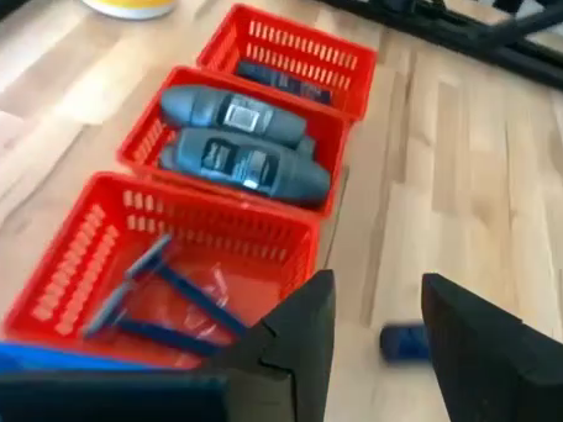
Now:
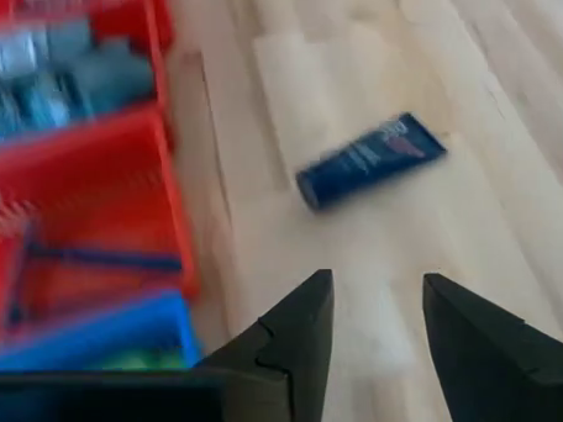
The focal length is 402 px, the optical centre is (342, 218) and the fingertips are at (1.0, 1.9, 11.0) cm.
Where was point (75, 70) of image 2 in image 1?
[280, 156]
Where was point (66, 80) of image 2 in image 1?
[270, 163]
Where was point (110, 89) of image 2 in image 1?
[296, 184]
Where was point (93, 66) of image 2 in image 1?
[290, 157]
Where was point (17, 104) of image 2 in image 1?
[227, 160]
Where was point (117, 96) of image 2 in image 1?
[297, 191]
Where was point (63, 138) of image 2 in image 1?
[243, 201]
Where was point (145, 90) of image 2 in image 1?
[317, 196]
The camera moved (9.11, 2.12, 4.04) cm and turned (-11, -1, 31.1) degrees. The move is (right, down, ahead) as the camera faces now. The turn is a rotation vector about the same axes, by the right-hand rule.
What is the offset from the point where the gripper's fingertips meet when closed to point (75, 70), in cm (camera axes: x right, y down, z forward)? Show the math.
Match in image 1: (280, 156)
Lens distortion: small
Corrected for the turn = (280, 156) rotated by (11, 1, -31.1) degrees = (240, 119)
Disparity in x = 240 - 75 = 165 px
Pixels from centre = 240 - 342 = -102 px
Depth = (focal length * move right - pixels from centre * move ahead) / disparity = (402 * 9.11 - (-102) * 4.04) / 165 = (3662.22 - (-412.08)) / 165 = 4074.3 / 165 = 24.7 cm
Right of the camera: about -16.7 cm
Down from the camera: about -9.2 cm
From the fingertips = (right, down, depth) - fingertips = (-16.7, -9.2, 24.7) - (1.0, 1.9, 11.0) = (-17.7, -11.1, 13.7) cm
If I closed now, would that point be between the fingertips? no
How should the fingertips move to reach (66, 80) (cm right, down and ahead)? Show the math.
Match in image 1: (270, 163)
Lens distortion: small
Corrected for the turn = (270, 163) rotated by (11, 1, -31.1) degrees = (235, 131)
Disparity in x = 235 - 66 = 169 px
Pixels from centre = 235 - 342 = -107 px
Depth = (focal length * move right - pixels from centre * move ahead) / disparity = (402 * 9.11 - (-107) * 4.04) / 169 = (3662.22 - (-432.28)) / 169 = 4094.5 / 169 = 24.2 cm
Right of the camera: about -16.9 cm
Down from the camera: about -8.4 cm
From the fingertips = (right, down, depth) - fingertips = (-16.9, -8.4, 24.2) - (1.0, 1.9, 11.0) = (-17.9, -10.3, 13.2) cm
If I closed now, would that point be between the fingertips? no
